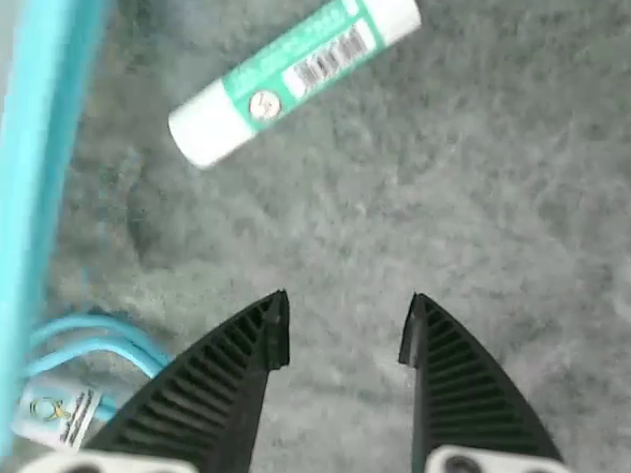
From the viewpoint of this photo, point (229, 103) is 15.4 centimeters away.
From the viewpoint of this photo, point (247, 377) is 10.3 centimeters away.
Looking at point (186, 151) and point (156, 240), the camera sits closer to point (186, 151).
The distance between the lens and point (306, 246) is 19.0 centimeters.
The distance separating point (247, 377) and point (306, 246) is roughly 9.1 centimeters.
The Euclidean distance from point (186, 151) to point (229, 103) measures 2.5 centimeters.
